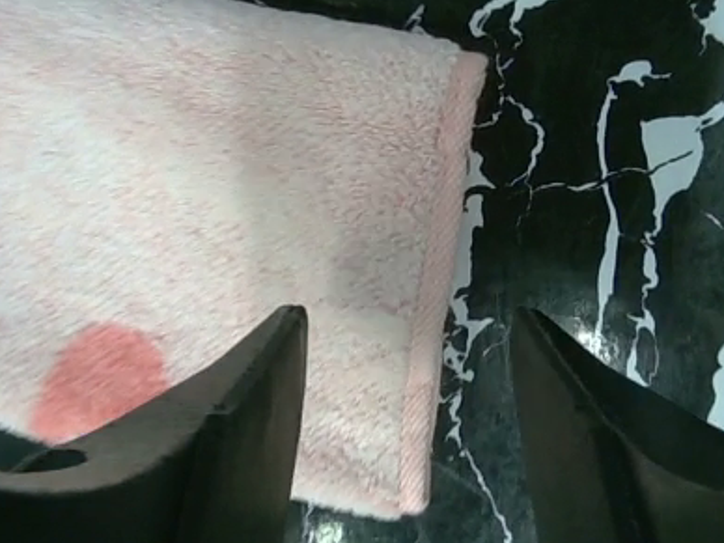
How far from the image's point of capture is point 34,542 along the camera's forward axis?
5.1 centimetres

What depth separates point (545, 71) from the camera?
6.26 inches

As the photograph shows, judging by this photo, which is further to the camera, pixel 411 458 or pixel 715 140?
pixel 411 458

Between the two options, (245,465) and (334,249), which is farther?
(334,249)

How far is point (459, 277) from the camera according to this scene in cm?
18.2

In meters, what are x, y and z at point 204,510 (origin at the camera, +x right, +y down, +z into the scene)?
(-0.017, 0.027, 0.085)

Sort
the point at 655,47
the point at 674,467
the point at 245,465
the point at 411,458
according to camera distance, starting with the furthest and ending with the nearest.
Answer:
1. the point at 411,458
2. the point at 655,47
3. the point at 245,465
4. the point at 674,467

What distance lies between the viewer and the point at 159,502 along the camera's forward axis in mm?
71

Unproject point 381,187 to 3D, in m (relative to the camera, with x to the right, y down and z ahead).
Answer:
(0.004, -0.018, 0.153)

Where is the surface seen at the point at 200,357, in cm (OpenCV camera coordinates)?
(-3.9, 2.1, 18.5)

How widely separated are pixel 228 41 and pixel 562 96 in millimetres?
74

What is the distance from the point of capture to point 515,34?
0.158 m

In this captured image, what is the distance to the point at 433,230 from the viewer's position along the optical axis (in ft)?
0.505

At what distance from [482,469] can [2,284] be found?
5.26 inches

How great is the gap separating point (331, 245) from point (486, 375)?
0.189 ft

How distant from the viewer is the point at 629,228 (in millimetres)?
166

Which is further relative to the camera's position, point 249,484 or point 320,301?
point 320,301

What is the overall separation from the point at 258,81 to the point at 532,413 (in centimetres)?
8.7

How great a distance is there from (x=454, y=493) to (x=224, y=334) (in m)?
0.078

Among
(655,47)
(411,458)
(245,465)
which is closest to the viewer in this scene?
(245,465)

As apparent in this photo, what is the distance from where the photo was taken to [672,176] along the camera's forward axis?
0.523 feet

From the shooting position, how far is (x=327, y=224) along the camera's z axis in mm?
160

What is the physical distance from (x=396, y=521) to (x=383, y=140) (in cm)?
11.7
